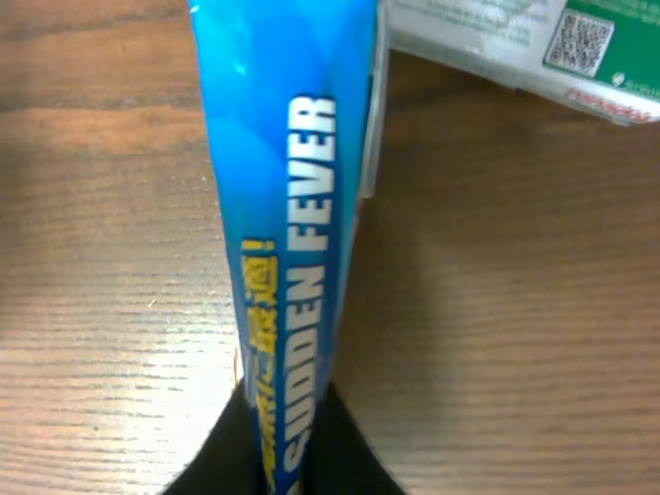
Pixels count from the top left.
the surface at (497, 30) z distance from camera (mm):
122
the surface at (80, 35) z distance from camera (mm):
154
depth to the surface at (288, 358) (mm):
63
the surface at (288, 358) ↔ the surface at (369, 213) distance (mm):
100
the surface at (480, 245) depth from viewpoint (mm):
157
the surface at (431, 105) distance from lens (mm):
152
real distance the surface at (431, 105) to the surface at (497, 30) (mm):
34
